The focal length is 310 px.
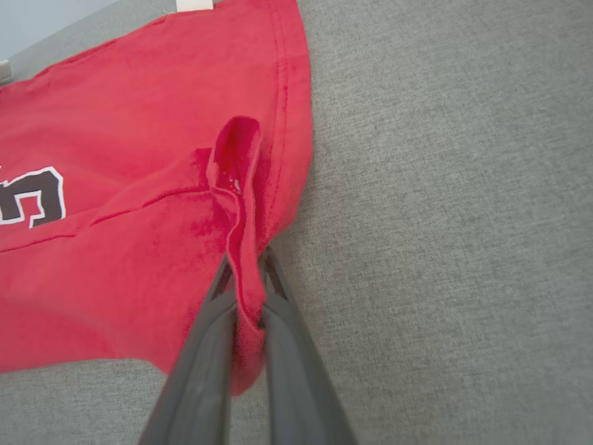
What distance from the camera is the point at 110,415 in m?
0.12

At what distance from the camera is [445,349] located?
0.348 feet

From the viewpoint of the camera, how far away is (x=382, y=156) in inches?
5.61

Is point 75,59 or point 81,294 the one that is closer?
point 81,294

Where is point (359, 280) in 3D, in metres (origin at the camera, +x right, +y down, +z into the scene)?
(0.025, 0.023, 0.122)

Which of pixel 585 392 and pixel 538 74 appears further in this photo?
pixel 538 74

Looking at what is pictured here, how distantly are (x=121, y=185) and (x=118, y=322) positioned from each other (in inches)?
2.90

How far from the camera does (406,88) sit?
0.513ft

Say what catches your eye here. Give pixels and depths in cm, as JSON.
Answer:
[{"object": "garment", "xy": [81, 185], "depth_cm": 15.5}]

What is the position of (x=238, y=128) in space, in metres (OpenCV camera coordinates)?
(-0.025, -0.040, 0.131)

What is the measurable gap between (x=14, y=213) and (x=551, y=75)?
28.4 cm

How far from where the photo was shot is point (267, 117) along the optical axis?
0.16m

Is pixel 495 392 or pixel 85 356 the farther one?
pixel 85 356

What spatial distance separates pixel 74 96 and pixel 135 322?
19.1 centimetres

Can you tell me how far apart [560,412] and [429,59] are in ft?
0.51

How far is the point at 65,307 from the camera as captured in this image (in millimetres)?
122

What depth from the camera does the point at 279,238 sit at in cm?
13.5

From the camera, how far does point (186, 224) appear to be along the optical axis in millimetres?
125
